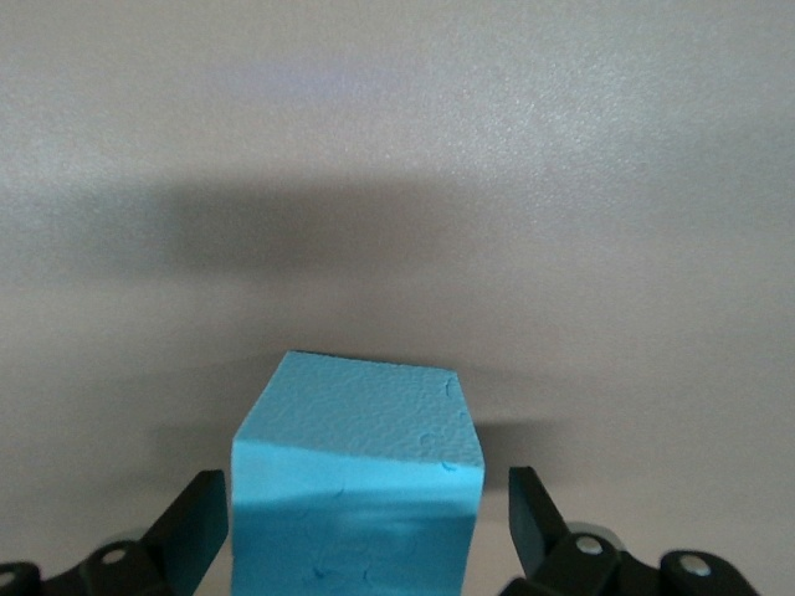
[INFO] Vertical fingertip aim correction toward the light blue block located at (357, 458) (wrist cam): up
